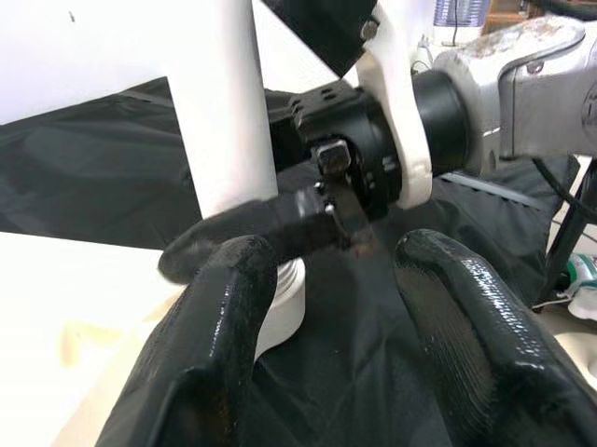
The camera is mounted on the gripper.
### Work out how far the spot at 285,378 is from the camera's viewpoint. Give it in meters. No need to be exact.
Approx. 0.17 m.

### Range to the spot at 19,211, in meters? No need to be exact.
Approx. 0.29 m.

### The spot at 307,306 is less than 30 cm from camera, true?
Yes.

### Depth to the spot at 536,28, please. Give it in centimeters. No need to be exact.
Approx. 15 cm.

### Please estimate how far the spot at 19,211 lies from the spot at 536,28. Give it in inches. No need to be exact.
Approx. 14 in.

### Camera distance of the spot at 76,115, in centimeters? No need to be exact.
Approx. 44 cm.

